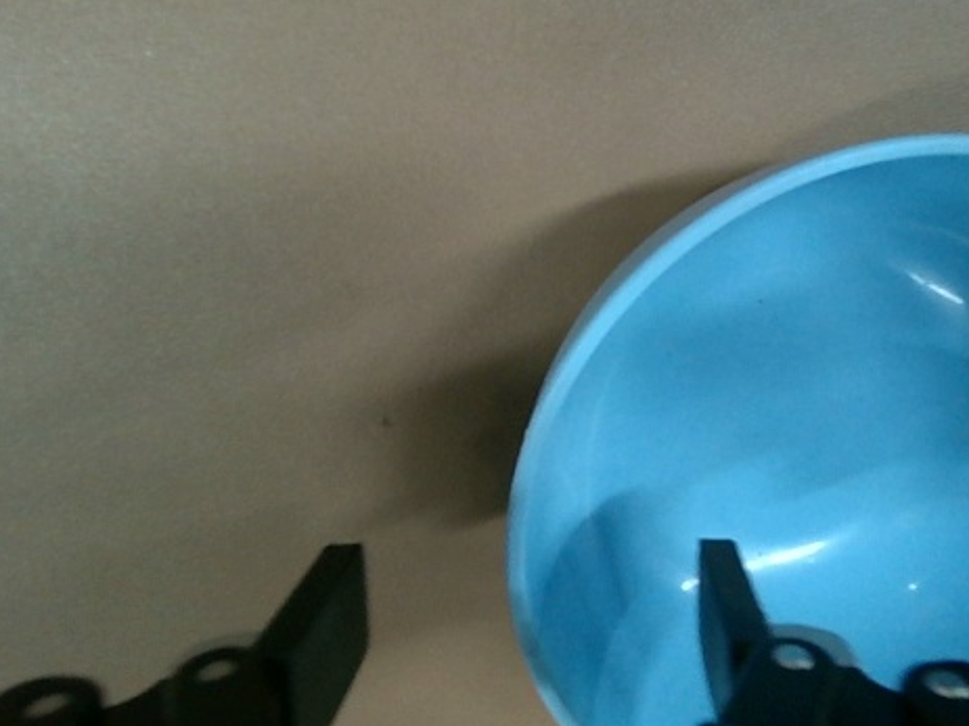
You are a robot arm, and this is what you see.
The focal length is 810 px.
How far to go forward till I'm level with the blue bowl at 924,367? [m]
About 0.019 m.
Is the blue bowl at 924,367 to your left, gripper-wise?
no
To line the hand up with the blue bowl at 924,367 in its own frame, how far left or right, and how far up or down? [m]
Right 0.086 m and up 0.039 m.
